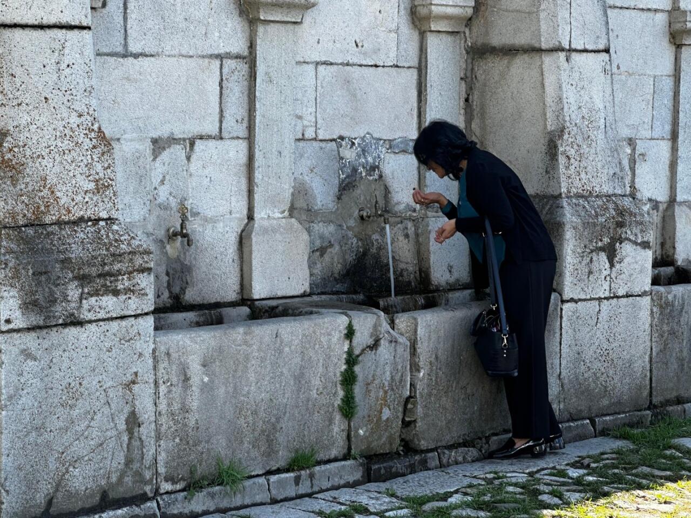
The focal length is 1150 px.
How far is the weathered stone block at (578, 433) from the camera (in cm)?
639.5
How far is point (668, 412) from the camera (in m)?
6.883
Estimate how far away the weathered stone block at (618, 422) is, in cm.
662.5
